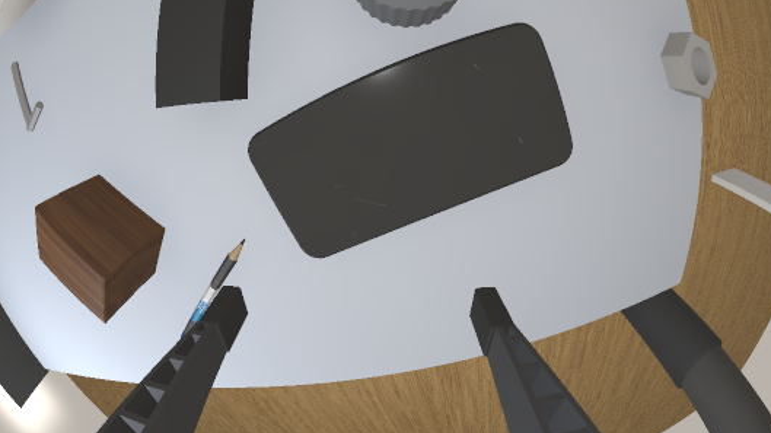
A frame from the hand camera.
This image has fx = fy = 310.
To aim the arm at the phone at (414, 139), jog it 2.6 centimetres to the right and 5.5 centimetres up.
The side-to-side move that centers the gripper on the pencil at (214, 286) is 10.1 centimetres to the left.
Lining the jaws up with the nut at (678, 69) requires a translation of 18.7 centimetres to the right and 12.0 centimetres up.
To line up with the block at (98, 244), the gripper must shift left.
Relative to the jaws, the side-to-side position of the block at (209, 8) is 6.4 centimetres to the left.
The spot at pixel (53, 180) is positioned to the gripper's left.
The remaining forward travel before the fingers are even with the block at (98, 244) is 1.7 centimetres.
